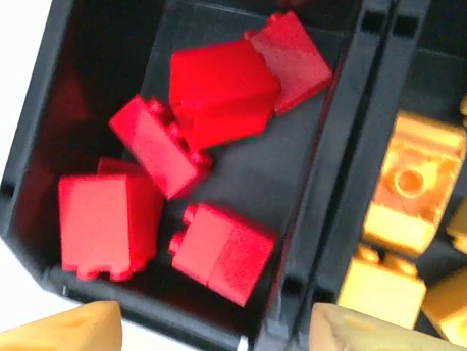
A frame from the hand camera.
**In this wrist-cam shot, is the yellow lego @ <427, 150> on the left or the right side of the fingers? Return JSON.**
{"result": "right"}

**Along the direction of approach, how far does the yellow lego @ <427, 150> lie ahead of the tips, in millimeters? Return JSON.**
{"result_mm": 92}

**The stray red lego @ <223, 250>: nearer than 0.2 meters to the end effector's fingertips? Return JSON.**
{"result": true}

